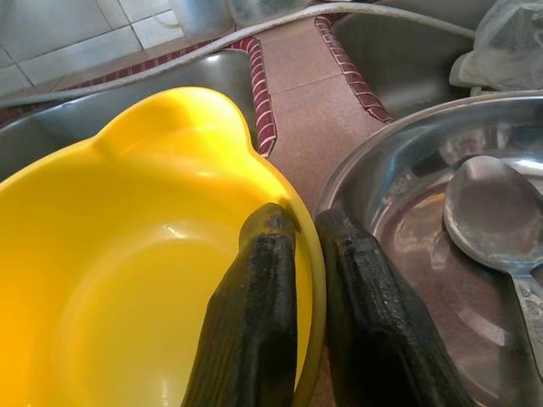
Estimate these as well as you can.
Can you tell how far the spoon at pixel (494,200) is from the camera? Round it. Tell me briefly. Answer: Depth: 14 cm.
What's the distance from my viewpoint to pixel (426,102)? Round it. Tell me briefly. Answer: Maybe 47 cm.
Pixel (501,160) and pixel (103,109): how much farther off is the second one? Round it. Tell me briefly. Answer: by 31 cm
